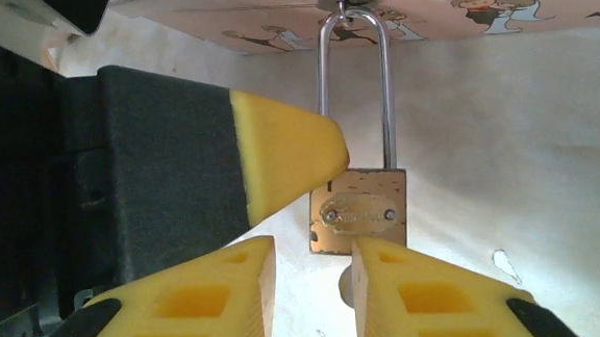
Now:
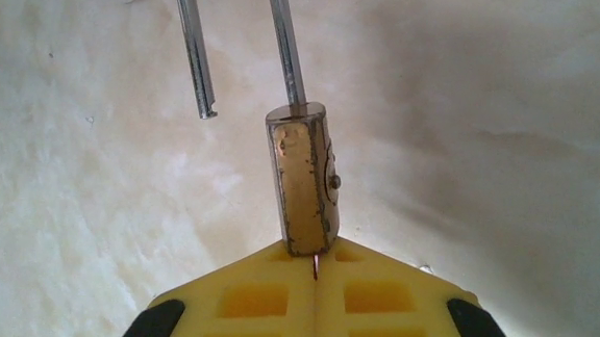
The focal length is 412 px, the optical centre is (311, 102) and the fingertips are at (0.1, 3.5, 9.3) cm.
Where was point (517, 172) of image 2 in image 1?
[582, 176]
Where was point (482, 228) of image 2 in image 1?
[552, 219]
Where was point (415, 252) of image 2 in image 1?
[492, 238]
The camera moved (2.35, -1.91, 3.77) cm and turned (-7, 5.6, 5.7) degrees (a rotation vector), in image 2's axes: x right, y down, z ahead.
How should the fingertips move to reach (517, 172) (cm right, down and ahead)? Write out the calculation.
Same point in image 1: (582, 176)
Lens distortion: small
Without the rotation = (582, 176) rotated by (7, -5.6, -5.7) degrees = (528, 99)
Shift in y = 99 − 172 = -73 px
Pixels from centre = 99 − 102 = -3 px
Depth = (focal length × move down − pixels from centre × move ahead) / shift = (412 × (-1.91) − (-3) × 3.77) / (-73) = (-786.92 − (-11.31)) / (-73) = -775.61 / (-73) = 10.6 cm
Right of the camera = (x − centre x) × depth / focal length = (517 − 311) × 10.6 / 412 = 5.3 cm
Down from the camera = (y − centre y) × depth / focal length = (172 − 102) × 10.6 / 412 = 1.8 cm
From the fingertips = (right, down, depth) − fingertips = (5.3, 1.8, 10.6) − (0.1, 3.5, 9.3) = (5.2, -1.7, 1.3) cm
Between the fingers? no
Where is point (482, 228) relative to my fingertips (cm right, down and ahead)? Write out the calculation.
Same point in image 1: (552, 219)
Lens distortion: small
Without the rotation = (552, 219) rotated by (7, -5.6, -5.7) degrees = (503, 141)
Shift in y = 141 − 228 = -87 px
Pixels from centre = 141 − 102 = 39 px
Depth = (focal length × move down − pixels from centre × move ahead) / shift = (412 × (-1.91) − 39 × 3.77) / (-87) = (-786.92 − 147.03) / (-87) = -933.95 / (-87) = 10.7 cm
Right of the camera = (x − centre x) × depth / focal length = (482 − 311) × 10.7 / 412 = 4.4 cm
Down from the camera = (y − centre y) × depth / focal length = (228 − 102) × 10.7 / 412 = 3.3 cm
From the fingertips = (right, down, depth) − fingertips = (4.4, 3.3, 10.7) − (0.1, 3.5, 9.3) = (4.3, -0.2, 1.4) cm
Between the fingers? maybe
